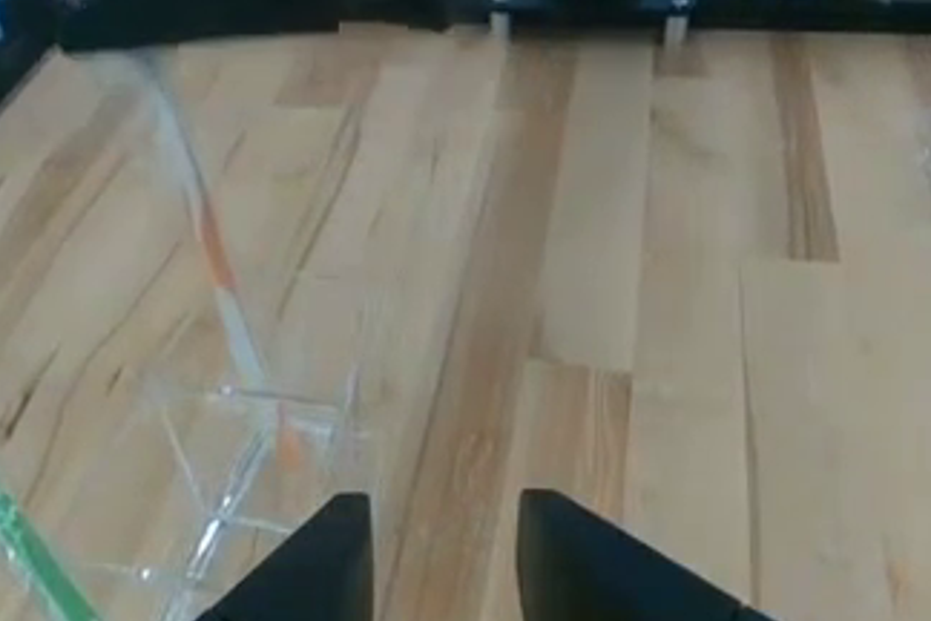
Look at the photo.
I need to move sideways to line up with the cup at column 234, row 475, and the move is 6 cm to the left.
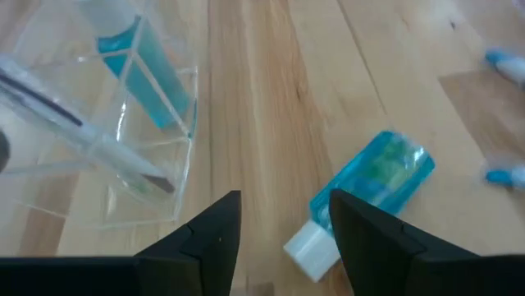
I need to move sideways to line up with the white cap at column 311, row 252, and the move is 1 cm to the right.
